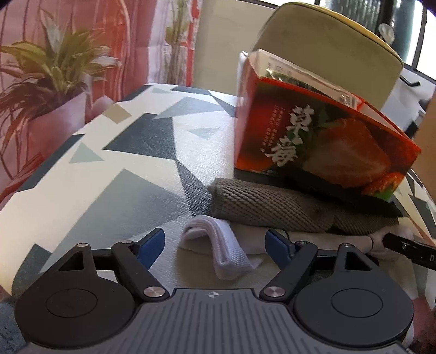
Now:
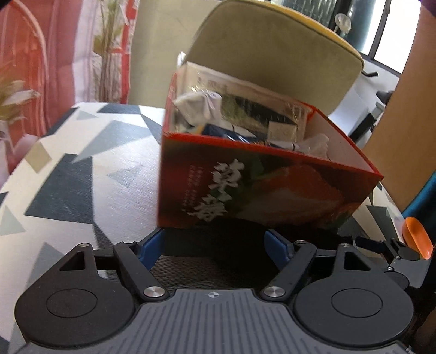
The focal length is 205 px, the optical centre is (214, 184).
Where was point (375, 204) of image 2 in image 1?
[416, 196]
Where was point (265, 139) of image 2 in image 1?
hidden
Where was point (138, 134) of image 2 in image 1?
[211, 108]
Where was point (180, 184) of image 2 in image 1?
[264, 123]
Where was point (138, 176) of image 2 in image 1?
[214, 133]
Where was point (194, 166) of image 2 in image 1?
[278, 106]
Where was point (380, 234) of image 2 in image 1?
[422, 223]
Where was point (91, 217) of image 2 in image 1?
[173, 155]
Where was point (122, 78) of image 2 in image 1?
[187, 70]
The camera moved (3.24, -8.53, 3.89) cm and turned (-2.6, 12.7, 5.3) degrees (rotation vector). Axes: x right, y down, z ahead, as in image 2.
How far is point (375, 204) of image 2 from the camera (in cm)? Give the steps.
Match in image 1: (416, 196)
Lens distortion: too large to triangulate
Estimated depth ≈ 41.6 cm
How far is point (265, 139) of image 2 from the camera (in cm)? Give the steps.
Match in image 1: hidden, so can't triangulate
Estimated depth ≈ 34.2 cm
